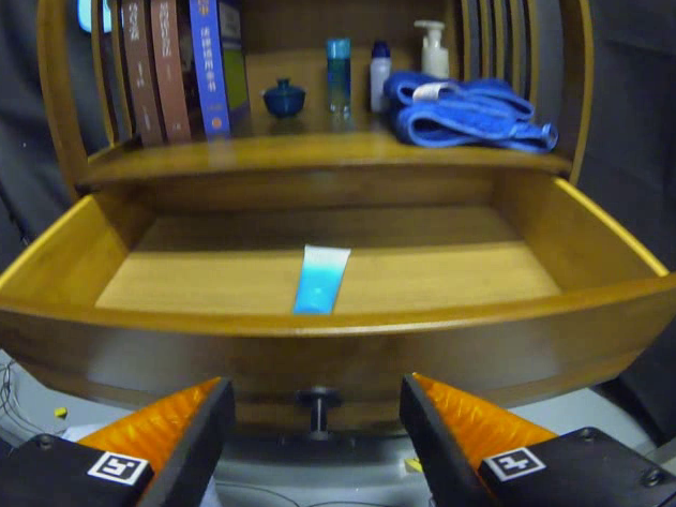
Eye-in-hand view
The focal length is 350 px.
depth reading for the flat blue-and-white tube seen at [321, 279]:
0.334 metres
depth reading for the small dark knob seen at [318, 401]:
0.170 metres
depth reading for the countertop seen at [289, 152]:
0.334 metres
